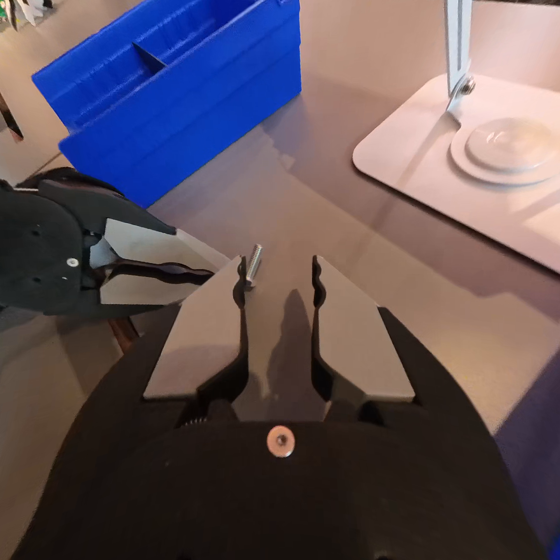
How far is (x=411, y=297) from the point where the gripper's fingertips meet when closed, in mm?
110

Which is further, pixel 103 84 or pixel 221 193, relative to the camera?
pixel 103 84

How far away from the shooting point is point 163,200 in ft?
0.98

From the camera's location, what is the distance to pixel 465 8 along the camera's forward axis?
0.16 metres

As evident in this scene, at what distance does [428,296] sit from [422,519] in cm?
16.8

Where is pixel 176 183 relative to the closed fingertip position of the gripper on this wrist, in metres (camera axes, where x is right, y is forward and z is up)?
(-0.131, 0.144, 0.107)

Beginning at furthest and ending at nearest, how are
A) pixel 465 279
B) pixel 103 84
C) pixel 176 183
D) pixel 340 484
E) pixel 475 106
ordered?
1. pixel 103 84
2. pixel 176 183
3. pixel 475 106
4. pixel 465 279
5. pixel 340 484

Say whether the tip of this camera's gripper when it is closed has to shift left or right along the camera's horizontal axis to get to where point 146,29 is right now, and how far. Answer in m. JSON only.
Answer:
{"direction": "left", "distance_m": 0.185}

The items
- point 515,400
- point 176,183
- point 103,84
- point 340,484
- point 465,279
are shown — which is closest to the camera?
point 340,484

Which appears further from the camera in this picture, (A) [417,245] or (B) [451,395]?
(A) [417,245]

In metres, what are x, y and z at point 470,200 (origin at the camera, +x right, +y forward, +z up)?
(0.160, 0.198, 0.067)

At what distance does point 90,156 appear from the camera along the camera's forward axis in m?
0.22

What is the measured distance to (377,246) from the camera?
20.6 centimetres

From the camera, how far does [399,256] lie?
0.647ft

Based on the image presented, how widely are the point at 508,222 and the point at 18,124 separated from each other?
2.884 feet

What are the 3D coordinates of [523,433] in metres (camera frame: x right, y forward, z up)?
(0.142, 0.137, -0.089)

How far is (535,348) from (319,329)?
0.548 ft

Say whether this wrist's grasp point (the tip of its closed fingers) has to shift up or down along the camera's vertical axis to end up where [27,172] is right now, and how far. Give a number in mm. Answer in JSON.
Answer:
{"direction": "up", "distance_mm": 177}

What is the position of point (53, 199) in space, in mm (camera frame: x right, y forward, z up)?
(-130, 134, 46)

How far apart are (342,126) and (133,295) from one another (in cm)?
28.3

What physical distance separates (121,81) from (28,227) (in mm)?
343

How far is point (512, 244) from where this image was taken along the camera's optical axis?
176mm

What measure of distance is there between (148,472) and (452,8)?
27.9 cm

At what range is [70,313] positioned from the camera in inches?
6.43

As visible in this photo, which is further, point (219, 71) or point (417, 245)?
point (219, 71)

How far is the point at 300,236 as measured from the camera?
229 millimetres

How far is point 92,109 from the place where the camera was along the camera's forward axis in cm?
33.8
